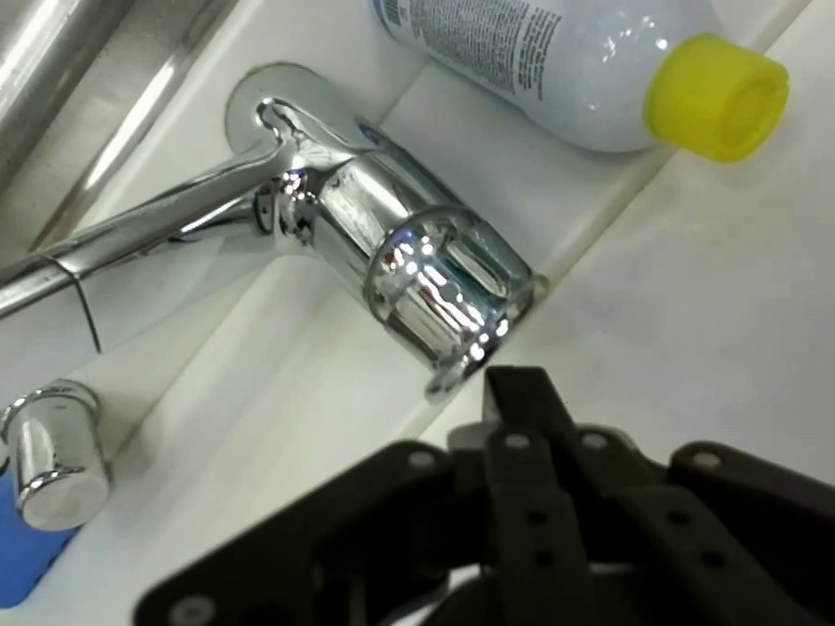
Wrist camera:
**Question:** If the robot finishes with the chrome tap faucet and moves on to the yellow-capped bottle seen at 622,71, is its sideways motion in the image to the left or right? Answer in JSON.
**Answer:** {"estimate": "right"}

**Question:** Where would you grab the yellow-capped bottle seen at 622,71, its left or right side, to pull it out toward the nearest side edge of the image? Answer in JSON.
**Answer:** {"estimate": "right"}

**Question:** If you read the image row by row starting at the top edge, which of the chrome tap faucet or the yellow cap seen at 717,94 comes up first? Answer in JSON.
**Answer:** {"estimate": "the yellow cap"}

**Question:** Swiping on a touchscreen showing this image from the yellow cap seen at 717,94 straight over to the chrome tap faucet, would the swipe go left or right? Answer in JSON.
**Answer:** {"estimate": "left"}

